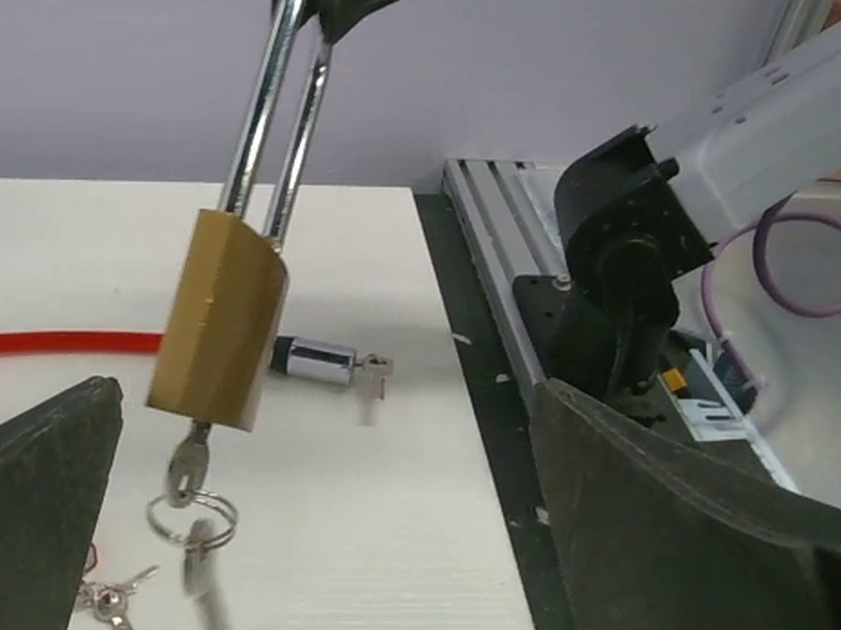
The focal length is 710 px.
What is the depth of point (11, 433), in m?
0.108
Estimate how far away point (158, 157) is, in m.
0.683
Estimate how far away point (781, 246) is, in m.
0.612
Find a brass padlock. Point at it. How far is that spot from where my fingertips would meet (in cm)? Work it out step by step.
Where the fingertips would meet: at (323, 393), depth ≈ 14.9 cm
Brass padlock: at (233, 285), depth ≈ 15.3 cm
Ahead = object depth - fingertip depth = 15.3 - 14.9 = 0.4 cm
Right of the fingertips ≈ -2.0 cm
Down from the fingertips ≈ -2.3 cm
Total distance = sqrt(ahead^2 + right^2 + down^2) = sqrt(0.4^2 + (-2.0)^2 + (-2.3)^2) = 3.1 cm
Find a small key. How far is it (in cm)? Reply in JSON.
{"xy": [200, 585], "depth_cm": 33.1}
